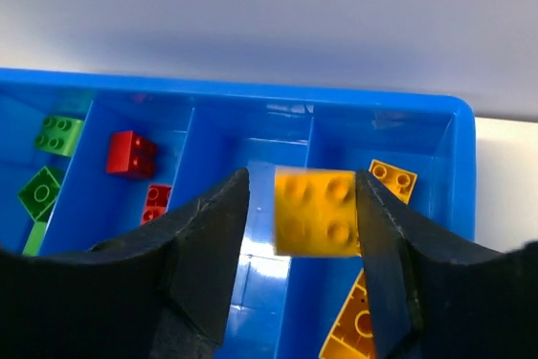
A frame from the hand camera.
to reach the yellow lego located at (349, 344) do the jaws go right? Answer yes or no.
yes
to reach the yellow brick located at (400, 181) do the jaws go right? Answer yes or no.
yes
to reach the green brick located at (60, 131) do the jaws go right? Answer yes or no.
no
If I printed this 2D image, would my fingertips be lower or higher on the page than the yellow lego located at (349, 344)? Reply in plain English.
The fingertips are higher in the 2D image.
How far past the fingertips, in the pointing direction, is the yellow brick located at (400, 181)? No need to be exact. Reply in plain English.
For the fingertips to be even with the yellow brick located at (400, 181), the arm must advance 56 mm.
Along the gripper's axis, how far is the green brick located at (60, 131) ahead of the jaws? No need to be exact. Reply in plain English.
The forward offset of the green brick located at (60, 131) from the gripper's fingertips along the approach axis is 118 mm.
